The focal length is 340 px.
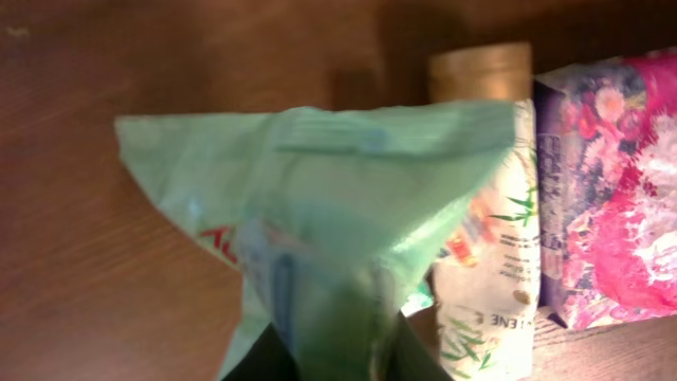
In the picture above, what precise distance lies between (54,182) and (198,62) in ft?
0.37

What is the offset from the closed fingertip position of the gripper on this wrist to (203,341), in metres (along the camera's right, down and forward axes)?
(-0.086, 0.065, 0.129)

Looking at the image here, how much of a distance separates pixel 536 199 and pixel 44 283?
11.47 inches

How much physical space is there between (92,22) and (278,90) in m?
0.11

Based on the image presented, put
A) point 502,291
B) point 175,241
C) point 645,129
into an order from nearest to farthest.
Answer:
point 645,129 → point 502,291 → point 175,241

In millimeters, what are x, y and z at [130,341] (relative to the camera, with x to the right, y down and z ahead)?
(-133, 99, 221)

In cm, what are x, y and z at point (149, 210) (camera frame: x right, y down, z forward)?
(-11.3, 1.3, 20.8)

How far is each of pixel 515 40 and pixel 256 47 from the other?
153 mm

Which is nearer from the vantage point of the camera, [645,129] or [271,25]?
[645,129]

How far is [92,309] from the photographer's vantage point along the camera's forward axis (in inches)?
8.52

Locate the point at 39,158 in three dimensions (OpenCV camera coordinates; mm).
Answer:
(-174, -18, 200)

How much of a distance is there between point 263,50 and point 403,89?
8.5 centimetres

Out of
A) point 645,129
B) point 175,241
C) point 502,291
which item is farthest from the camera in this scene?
point 175,241

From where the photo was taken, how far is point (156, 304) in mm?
218

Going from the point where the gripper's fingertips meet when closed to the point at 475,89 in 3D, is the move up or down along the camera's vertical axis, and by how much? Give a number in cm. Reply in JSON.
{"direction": "up", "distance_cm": 8.2}

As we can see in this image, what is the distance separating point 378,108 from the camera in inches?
8.09

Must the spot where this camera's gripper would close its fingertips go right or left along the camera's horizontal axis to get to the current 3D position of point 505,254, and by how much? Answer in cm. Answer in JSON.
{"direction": "right", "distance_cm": 9.2}

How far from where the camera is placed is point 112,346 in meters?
0.22

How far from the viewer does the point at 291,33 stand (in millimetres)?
196

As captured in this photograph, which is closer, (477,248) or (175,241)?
(477,248)

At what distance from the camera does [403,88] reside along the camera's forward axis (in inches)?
8.05

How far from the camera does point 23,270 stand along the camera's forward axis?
0.21m

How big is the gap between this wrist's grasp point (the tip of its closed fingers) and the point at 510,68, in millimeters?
137

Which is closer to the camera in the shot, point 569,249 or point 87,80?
point 569,249

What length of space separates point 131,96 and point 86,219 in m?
0.08

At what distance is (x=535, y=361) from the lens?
240mm

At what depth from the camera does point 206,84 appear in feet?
0.65
